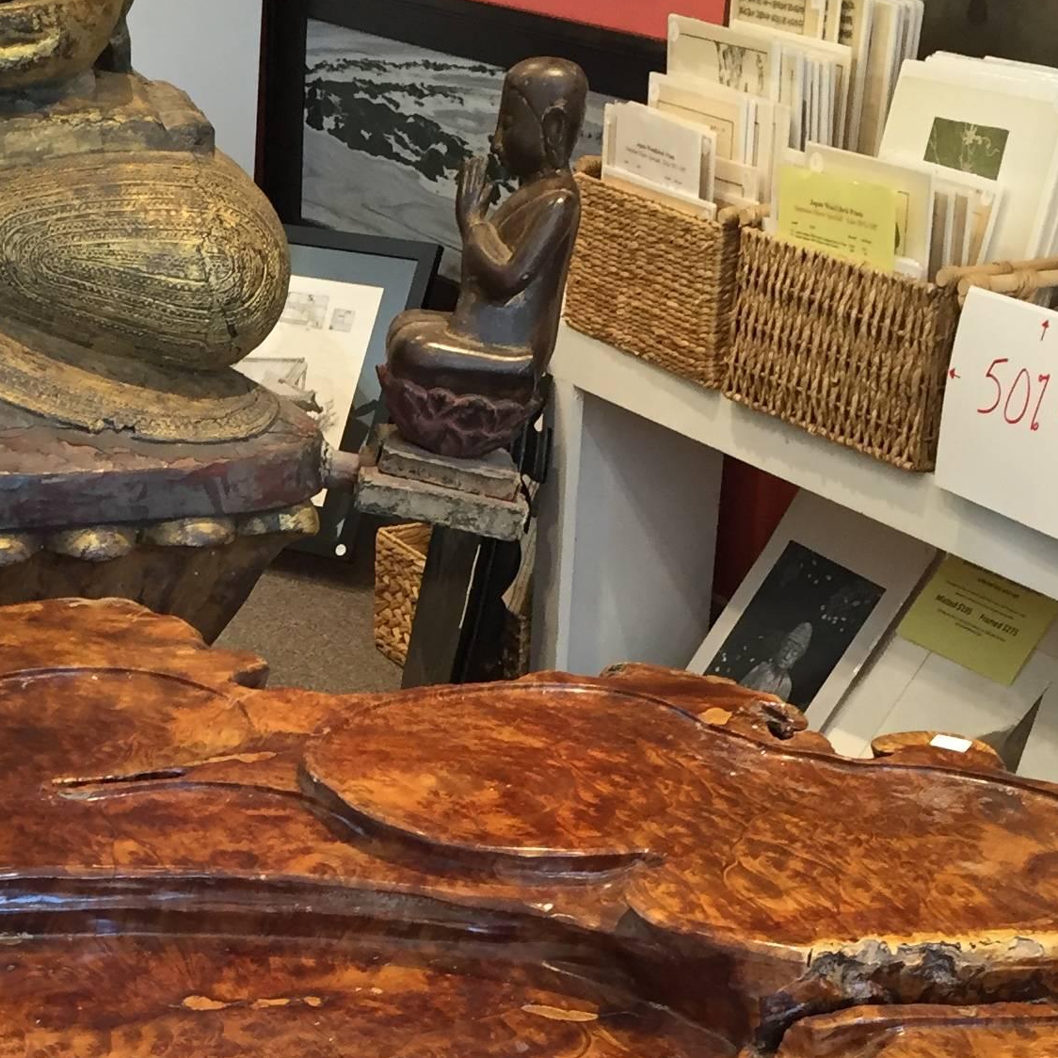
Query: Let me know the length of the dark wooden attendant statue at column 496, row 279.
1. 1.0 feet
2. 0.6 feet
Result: 1
